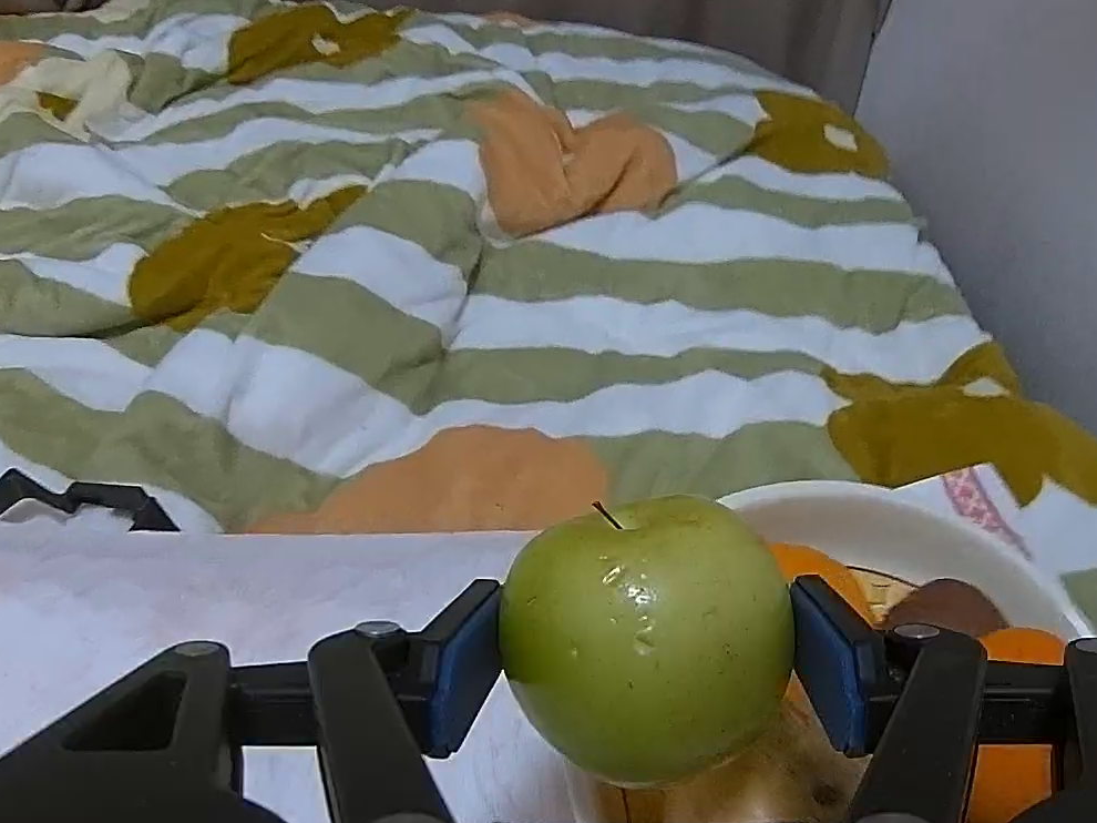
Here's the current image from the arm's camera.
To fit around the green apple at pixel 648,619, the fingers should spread 4.8 cm.
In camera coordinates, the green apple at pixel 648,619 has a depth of 12.3 cm.
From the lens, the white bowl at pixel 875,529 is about 29.8 cm away.
